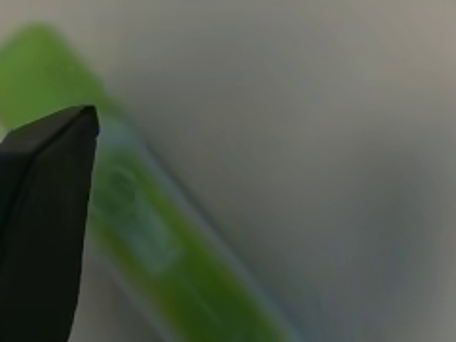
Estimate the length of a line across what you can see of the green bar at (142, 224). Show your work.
True size ≈ 2.4 cm
Endpoints: (103, 255), (184, 192)
Size in pixels = √((184 - 103)² + (255 - 192)²) = 103 px
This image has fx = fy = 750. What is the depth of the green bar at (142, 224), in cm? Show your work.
Distance = focal length · true size / size in pixels = 750 · 2.4 / 103 = 17.5 cm
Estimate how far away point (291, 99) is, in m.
0.19
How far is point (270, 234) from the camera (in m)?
0.18
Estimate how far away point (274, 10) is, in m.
0.20
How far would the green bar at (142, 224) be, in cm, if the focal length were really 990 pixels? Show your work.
Distance = focal length · true size / size in pixels = 990 · 2.4 / 103 = 23.1 cm
